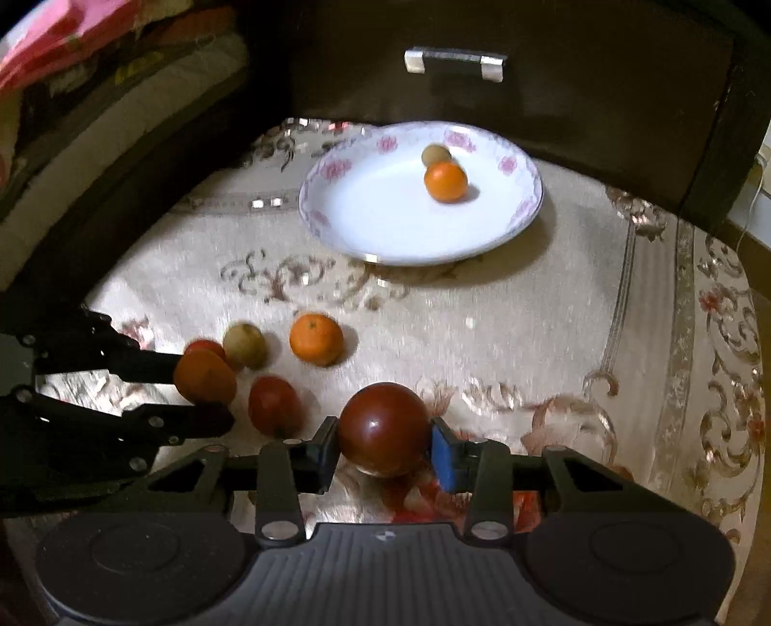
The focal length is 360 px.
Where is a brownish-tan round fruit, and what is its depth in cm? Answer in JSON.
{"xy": [384, 429], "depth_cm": 12.4}
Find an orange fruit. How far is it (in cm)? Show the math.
Position in the image: (317, 342)
Edge pixels: (291, 329), (344, 348)
Size in the image = sqrt((344 - 291)**2 + (348 - 329)**2) = 56 px
Actual size ~ 3.2 cm
Distance from the camera = focal length * actual size / size in the image = 360 * 3.2 / 56 = 20.6 cm
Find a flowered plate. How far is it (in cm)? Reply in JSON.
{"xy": [365, 201], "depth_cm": 27.1}
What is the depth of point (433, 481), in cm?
16.3
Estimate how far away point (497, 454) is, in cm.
8.8
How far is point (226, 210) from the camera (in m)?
0.306
